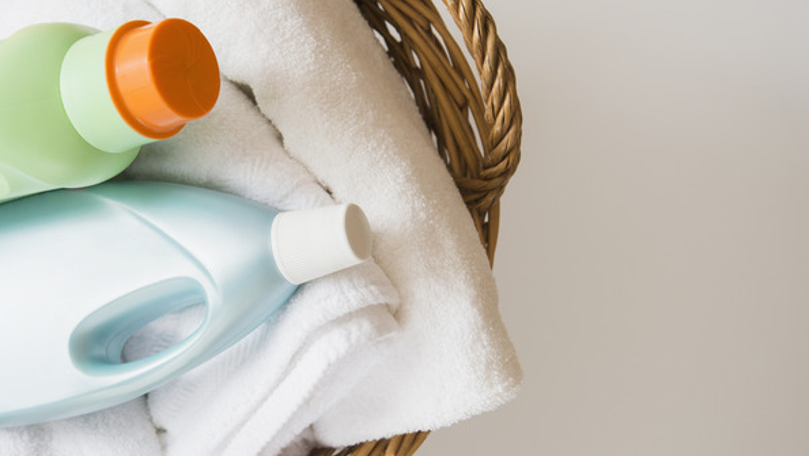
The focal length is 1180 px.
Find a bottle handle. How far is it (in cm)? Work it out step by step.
Pixel: (125, 323)
Endpoints: (76, 368), (207, 294)
Size in pixels = sqrt((207 - 76)^2 + (368 - 294)^2) = 150 px
Actual size ≈ 8.8 cm
Depth = focal length * actual size / size in pixels = 1180 * 8.8 / 150 = 69.2 cm
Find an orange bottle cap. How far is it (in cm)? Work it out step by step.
Pixel: (162, 75)
Endpoints: (135, 22), (185, 123)
Size in pixels = sqrt((185 - 135)^2 + (123 - 22)^2) = 113 px
Actual size ≈ 5.9 cm
Depth = focal length * actual size / size in pixels = 1180 * 5.9 / 113 = 61.6 cm
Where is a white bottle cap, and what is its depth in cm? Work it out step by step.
Pixel: (320, 241)
Endpoints: (272, 252), (370, 229)
Size in pixels = sqrt((370 - 272)^2 + (252 - 229)^2) = 101 px
Actual size ≈ 5.3 cm
Depth = focal length * actual size / size in pixels = 1180 * 5.3 / 101 = 61.9 cm
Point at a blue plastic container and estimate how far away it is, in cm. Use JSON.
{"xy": [95, 293], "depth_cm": 67.9}
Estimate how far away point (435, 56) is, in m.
0.80
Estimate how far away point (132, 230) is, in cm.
68.5
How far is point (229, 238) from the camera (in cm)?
65.9
